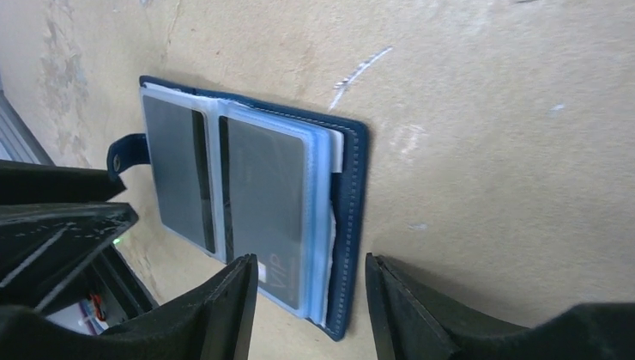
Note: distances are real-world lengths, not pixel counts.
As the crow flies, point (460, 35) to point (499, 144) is 3.4 centimeters.
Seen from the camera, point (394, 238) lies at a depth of 14.5 centimeters.
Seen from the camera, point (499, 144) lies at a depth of 11.1 centimeters.
